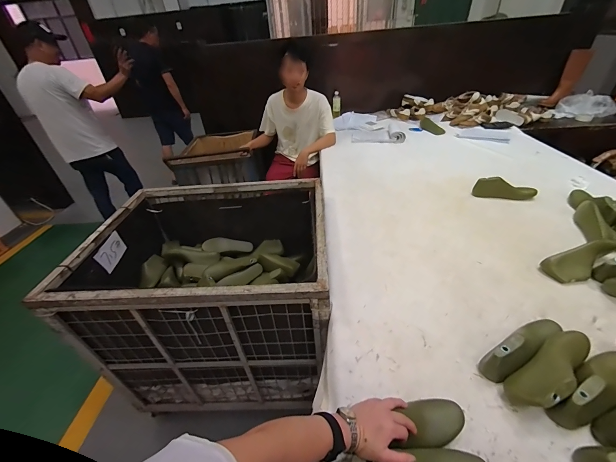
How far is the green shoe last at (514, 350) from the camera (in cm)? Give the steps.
Edges: (483, 376), (553, 321)
True span: about 20.8 cm
Span in the image = sqrt((553 - 483)^2 + (376 - 321)^2) = 89 px
Focal length: about 280 px
Distance = focal length * true span / span in the image = 280 * 20.8 / 89 = 65.4 cm
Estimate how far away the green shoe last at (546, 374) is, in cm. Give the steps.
Edges: (513, 404), (586, 335)
True span: about 21.3 cm
Span in the image = sqrt((586 - 513)^2 + (404 - 335)^2) = 100 px
Distance = focal length * true span / span in the image = 280 * 21.3 / 100 = 59.6 cm
